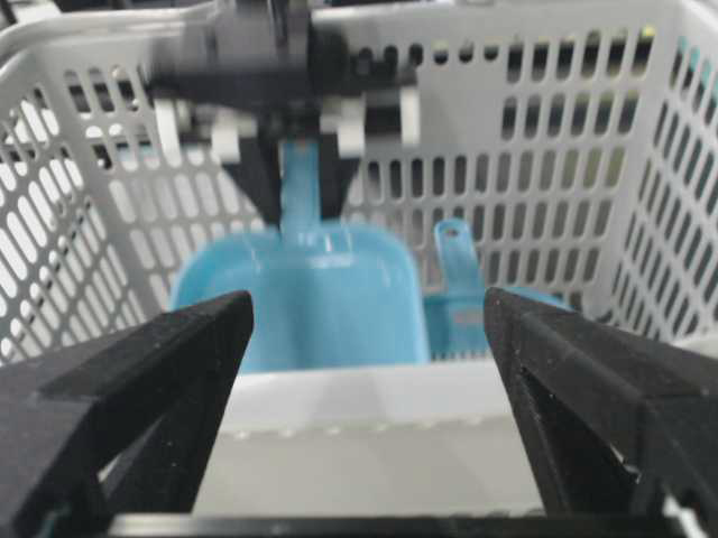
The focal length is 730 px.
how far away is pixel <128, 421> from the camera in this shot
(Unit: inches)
It's roughly 3.8 in from the lens.
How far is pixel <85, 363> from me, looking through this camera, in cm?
The depth is 10.0 cm.
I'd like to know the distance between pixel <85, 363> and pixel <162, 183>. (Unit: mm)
They're about 389 mm apart.
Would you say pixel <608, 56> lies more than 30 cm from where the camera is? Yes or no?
yes
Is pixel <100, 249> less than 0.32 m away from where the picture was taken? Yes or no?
no
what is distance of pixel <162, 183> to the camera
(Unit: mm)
That's 472 mm.
